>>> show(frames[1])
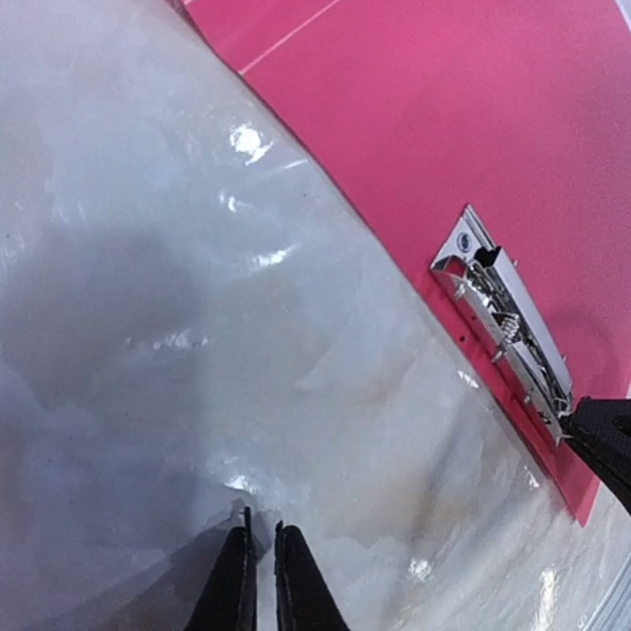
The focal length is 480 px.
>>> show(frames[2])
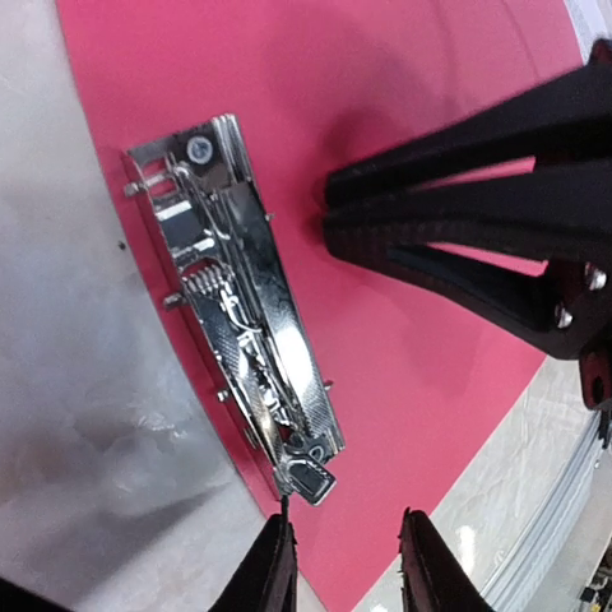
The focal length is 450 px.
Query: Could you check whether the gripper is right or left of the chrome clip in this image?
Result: Right.
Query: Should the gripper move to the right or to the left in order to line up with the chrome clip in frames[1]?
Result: Right.
